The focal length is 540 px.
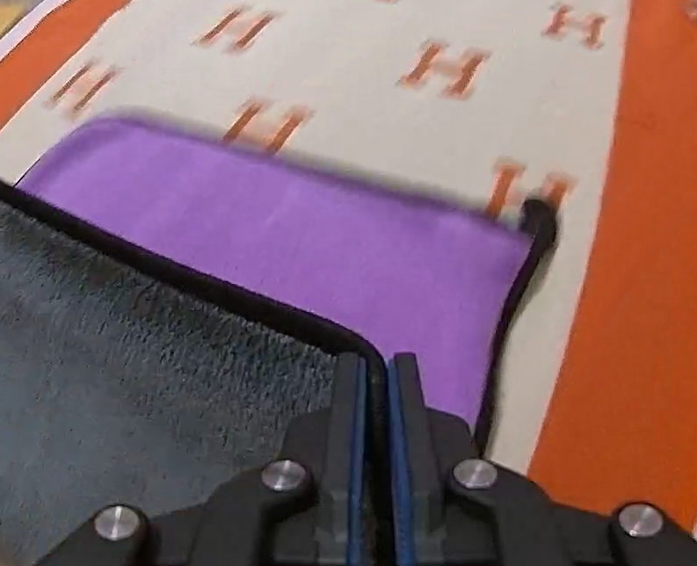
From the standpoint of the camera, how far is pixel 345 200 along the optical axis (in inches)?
9.92

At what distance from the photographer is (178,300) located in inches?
6.35

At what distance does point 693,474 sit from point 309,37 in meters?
0.332

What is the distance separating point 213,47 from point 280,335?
26.1cm

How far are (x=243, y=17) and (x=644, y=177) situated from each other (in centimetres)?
28.7

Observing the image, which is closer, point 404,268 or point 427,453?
point 427,453

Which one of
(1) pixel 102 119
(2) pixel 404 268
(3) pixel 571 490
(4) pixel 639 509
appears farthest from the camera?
(1) pixel 102 119

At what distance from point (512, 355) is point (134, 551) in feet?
0.598

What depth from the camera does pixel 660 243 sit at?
0.782 feet

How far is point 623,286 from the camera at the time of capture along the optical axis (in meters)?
0.229

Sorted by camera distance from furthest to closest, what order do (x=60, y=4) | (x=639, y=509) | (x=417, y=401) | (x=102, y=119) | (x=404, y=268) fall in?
(x=60, y=4)
(x=102, y=119)
(x=404, y=268)
(x=417, y=401)
(x=639, y=509)

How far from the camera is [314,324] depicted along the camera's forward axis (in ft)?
0.475

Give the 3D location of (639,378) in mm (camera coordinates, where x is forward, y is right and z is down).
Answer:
(208, 125, 44)

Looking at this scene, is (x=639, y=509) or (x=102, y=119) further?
(x=102, y=119)

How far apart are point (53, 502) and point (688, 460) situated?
0.254 metres

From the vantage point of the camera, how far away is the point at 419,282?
0.228m

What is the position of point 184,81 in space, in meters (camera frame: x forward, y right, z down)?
(0.315, -0.106, -0.126)

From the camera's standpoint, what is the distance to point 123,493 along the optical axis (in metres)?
0.163

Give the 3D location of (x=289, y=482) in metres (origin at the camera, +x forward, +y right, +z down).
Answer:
(0.079, -0.009, 0.031)

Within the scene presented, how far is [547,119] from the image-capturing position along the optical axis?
0.281 metres

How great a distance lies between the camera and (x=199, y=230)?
251mm

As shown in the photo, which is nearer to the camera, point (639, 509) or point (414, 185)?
point (639, 509)

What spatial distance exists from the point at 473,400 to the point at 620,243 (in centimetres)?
11.2
